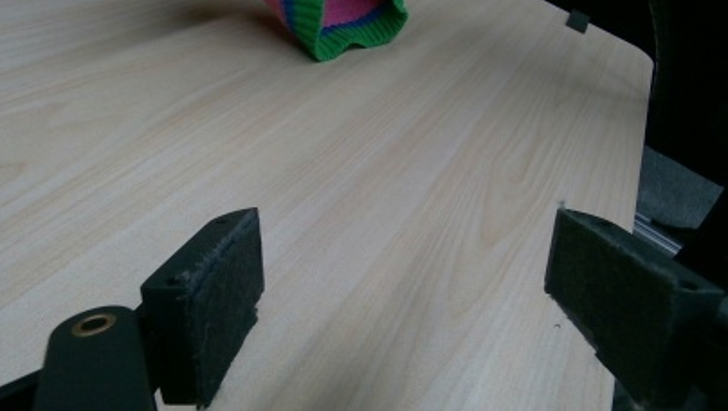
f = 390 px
Q1. Please identify which of the spot at (431, 26) and the spot at (593, 154) is nearest the camera.
A1. the spot at (593, 154)

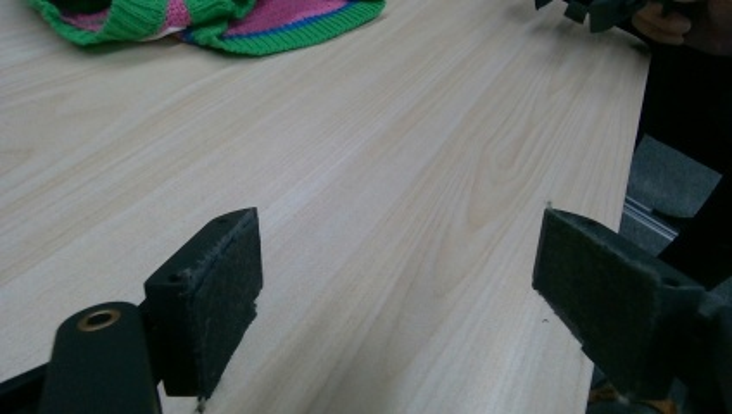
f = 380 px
Q2. Please identify which of the spot at (662, 202) and the spot at (328, 190) is nearest the camera.
A2. the spot at (328, 190)

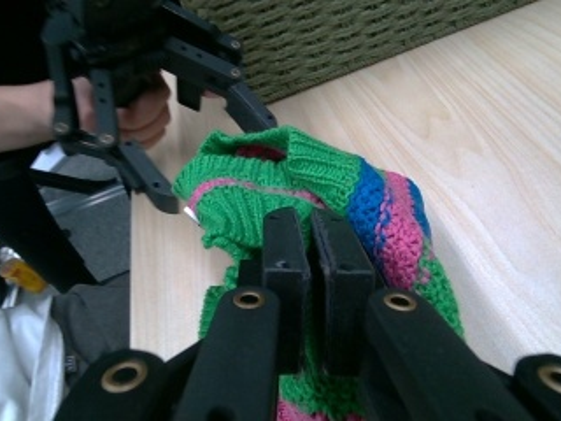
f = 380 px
Q3. Please identify which of the spot at (491, 78) and the spot at (337, 351) is nearest the camera.
A3. the spot at (337, 351)

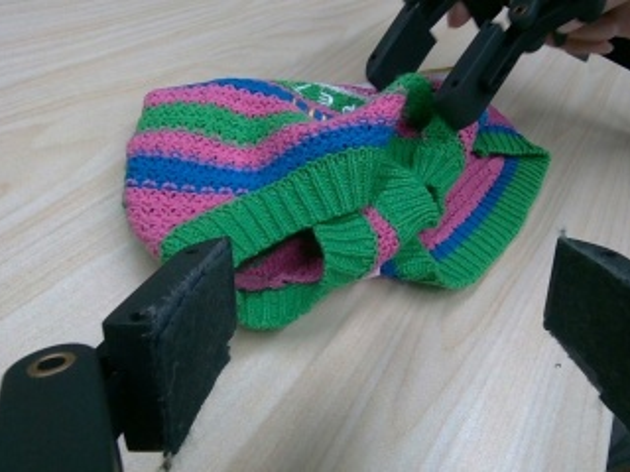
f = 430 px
Q4. Please identify which of the spot at (380, 260) and the spot at (573, 144) is nearest the camera.
A4. the spot at (380, 260)

